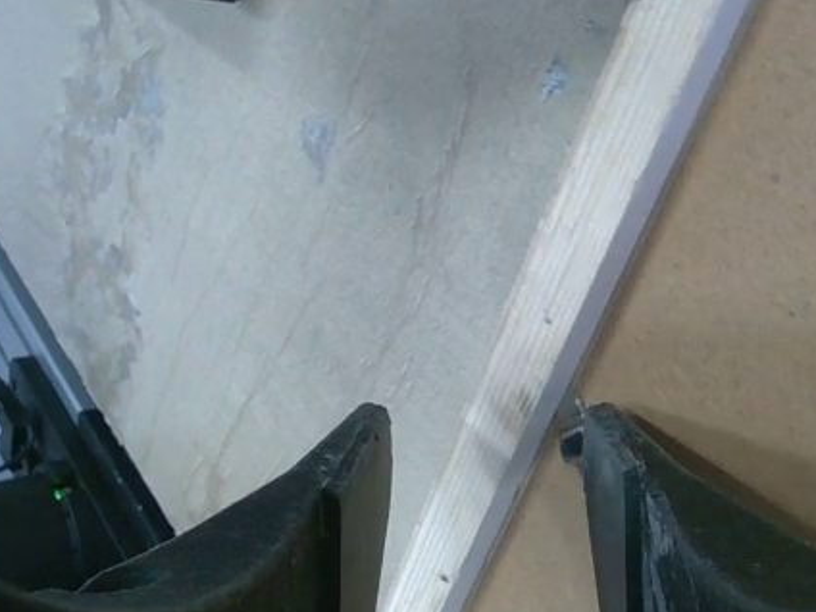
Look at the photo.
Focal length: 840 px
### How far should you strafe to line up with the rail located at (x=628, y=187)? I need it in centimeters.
2.3 to the right

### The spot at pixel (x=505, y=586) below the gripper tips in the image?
yes

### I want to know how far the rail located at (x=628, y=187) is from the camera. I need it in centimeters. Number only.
13.6

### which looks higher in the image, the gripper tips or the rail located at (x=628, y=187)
the rail located at (x=628, y=187)

